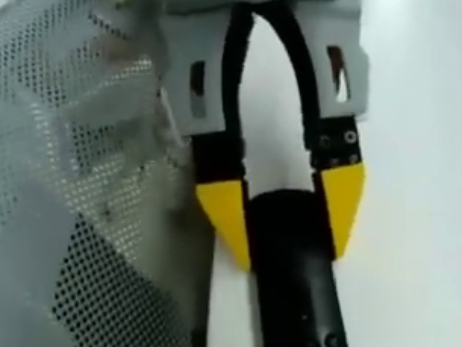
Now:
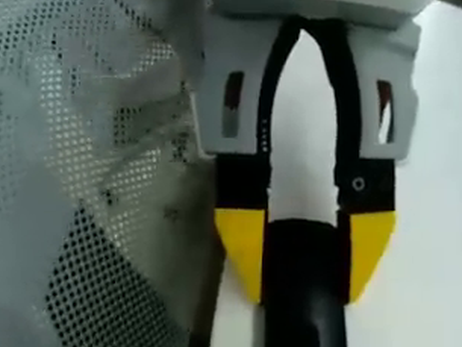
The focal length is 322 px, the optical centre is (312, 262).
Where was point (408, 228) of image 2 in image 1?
[387, 189]
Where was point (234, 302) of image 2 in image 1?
[227, 277]
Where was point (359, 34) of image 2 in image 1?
[303, 7]
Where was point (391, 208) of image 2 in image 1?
[358, 160]
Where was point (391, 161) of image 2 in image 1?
[352, 117]
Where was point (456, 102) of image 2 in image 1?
[428, 66]
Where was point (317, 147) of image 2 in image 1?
[289, 123]
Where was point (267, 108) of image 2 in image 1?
[231, 89]
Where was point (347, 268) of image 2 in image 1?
[326, 228]
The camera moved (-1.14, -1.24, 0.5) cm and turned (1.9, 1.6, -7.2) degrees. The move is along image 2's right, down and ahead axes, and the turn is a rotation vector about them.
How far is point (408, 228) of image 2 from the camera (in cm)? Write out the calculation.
In image 1: (387, 189)
Lens distortion: small
Corrected for the turn = (387, 189) rotated by (-1.9, -1.6, 7.2) degrees = (385, 210)
Shift in x = 385 − 408 = -23 px
Pixels from centre = 385 − 312 = 73 px
Depth = (focal length × move right − pixels from centre × move ahead) / shift = (322 × (-1.14) − 73 × 0.5) / (-23) = (-367.08 − 36.5) / (-23) = -403.58 / (-23) = 17.5 cm
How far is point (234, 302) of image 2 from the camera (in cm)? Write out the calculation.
In image 1: (227, 277)
Lens distortion: small
Corrected for the turn = (227, 277) rotated by (-1.9, -1.6, 7.2) degrees = (215, 276)
Shift in y = 276 − 302 = -26 px
Pixels from centre = 276 − 262 = 14 px
Depth = (focal length × move down − pixels from centre × move ahead) / shift = (322 × (-1.24) − 14 × 0.5) / (-26) = (-399.28 − 7) / (-26) = -406.28 / (-26) = 15.6 cm
